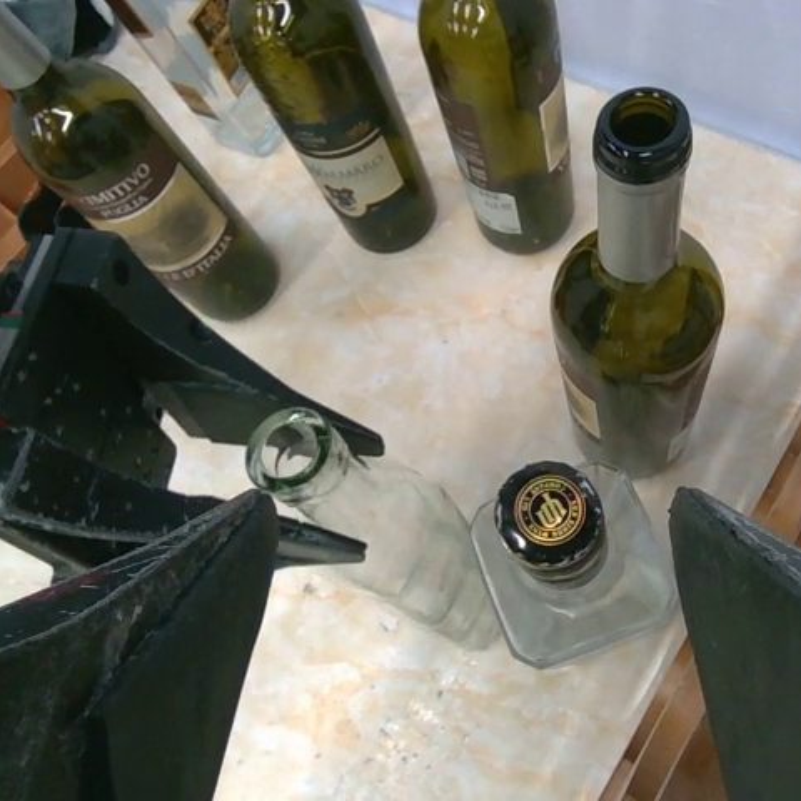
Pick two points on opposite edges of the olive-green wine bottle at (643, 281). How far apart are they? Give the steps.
Physical size ≈ 6.6 cm
Endpoints: (565, 261), (723, 303)
Apparent size = √((723 − 565)² + (303 − 261)²) = 163 px
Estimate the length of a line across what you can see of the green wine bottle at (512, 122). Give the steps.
Physical size ≈ 6.9 cm
Endpoints: (448, 129), (566, 117)
Apparent size = √((566 − 448)² + (129 − 117)²) = 119 px
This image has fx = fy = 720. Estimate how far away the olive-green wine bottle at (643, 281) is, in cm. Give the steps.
Distance = focal length × physical size ÷ apparent size = 720 × 6.6 ÷ 163 = 29.2 cm
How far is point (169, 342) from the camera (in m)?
0.22
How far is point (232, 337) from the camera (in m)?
0.55
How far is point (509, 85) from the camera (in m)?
0.38
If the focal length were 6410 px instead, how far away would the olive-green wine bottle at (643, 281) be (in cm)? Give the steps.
Distance = focal length × physical size ÷ apparent size = 6410 × 6.6 ÷ 163 = 259.5 cm
